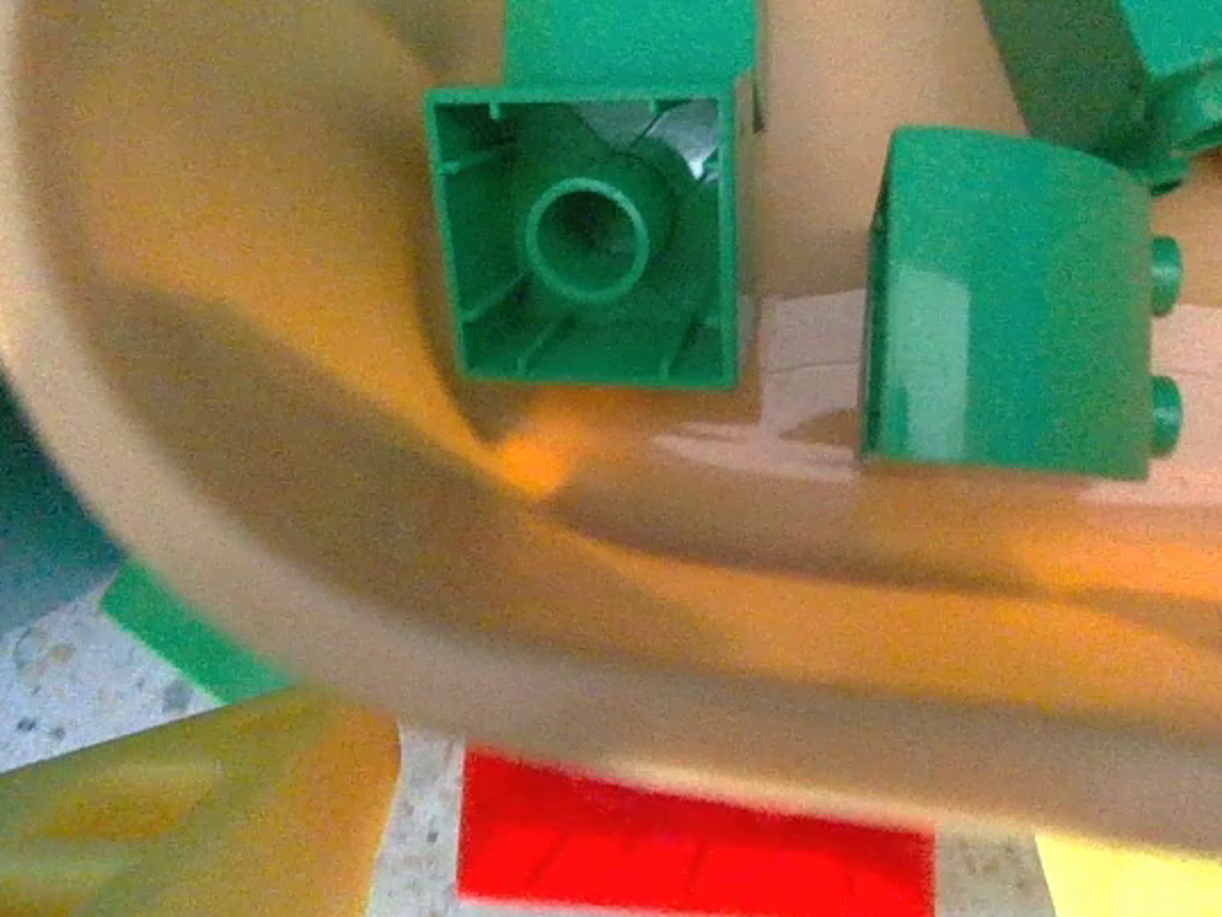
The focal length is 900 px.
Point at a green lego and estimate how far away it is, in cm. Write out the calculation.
Location: (1015, 290)
Opposite edges: (1015, 465), (1040, 142)
Size in the image = √((1040 - 1015)² + (465 - 142)²) = 324 px
Actual size ≈ 3.1 cm
Depth = focal length · actual size / size in the image = 900 · 3.1 / 324 = 8.6 cm
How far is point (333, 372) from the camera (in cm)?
8.5
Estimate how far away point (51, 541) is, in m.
0.09
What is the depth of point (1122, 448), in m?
0.09
